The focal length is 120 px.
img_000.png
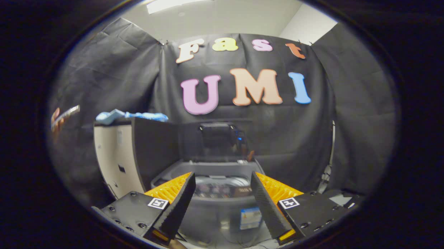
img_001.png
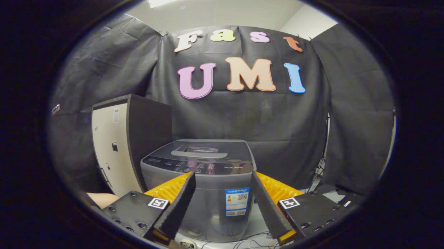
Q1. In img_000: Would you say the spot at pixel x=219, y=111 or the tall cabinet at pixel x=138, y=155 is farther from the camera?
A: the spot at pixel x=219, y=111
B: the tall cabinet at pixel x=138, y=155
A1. A

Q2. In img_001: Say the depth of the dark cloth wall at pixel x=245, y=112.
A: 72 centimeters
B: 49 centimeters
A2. A

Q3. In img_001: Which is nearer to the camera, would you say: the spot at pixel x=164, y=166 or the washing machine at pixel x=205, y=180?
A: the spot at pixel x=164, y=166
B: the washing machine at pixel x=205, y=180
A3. B

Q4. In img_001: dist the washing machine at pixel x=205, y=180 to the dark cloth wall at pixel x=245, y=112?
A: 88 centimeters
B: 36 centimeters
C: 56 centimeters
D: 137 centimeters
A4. C

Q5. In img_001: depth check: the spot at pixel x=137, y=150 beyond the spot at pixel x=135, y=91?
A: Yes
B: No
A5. B

